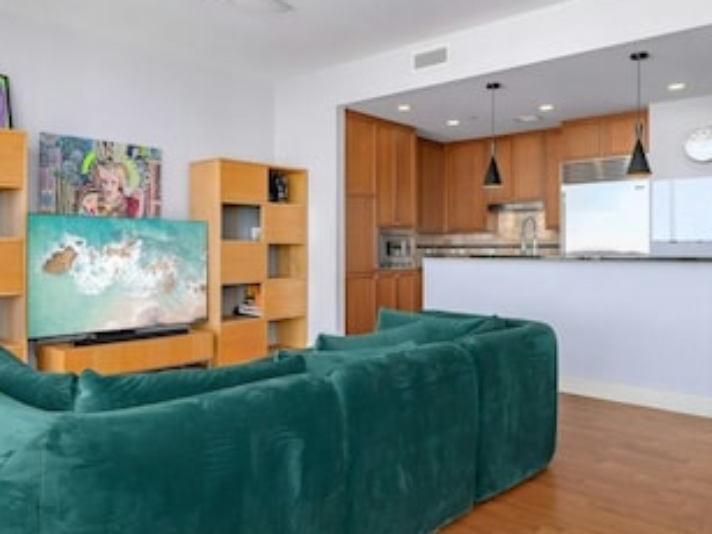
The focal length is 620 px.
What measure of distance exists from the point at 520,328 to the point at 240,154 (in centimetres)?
397

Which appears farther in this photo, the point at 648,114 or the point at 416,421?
the point at 648,114

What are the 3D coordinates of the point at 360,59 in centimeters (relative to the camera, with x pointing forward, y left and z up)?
(585, -2, 198)

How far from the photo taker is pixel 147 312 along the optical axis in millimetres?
4992

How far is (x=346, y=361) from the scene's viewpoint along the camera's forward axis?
2.19m

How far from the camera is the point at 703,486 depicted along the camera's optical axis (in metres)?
3.11

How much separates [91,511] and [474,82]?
482 centimetres

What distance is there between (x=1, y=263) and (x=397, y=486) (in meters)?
3.29

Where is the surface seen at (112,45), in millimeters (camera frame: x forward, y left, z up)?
(5117, 2113, 1908)

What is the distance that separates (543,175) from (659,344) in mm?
3261

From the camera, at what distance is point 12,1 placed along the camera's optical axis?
4.27 meters

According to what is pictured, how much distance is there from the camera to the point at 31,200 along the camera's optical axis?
15.1ft

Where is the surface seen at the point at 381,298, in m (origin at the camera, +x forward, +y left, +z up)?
(6.69, -0.24, -0.33)

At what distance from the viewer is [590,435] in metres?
3.90

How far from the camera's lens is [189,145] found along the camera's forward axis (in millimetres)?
5763

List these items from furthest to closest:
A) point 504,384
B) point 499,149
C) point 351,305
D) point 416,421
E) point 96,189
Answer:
point 499,149, point 351,305, point 96,189, point 504,384, point 416,421

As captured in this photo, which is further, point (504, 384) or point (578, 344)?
point (578, 344)

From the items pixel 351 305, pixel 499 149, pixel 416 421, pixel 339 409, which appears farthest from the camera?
pixel 499 149

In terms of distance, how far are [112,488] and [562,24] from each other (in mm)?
4491

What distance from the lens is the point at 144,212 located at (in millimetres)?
5293

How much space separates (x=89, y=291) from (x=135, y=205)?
98 centimetres

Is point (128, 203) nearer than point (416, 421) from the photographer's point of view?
No

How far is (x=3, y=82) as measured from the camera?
4.27 meters
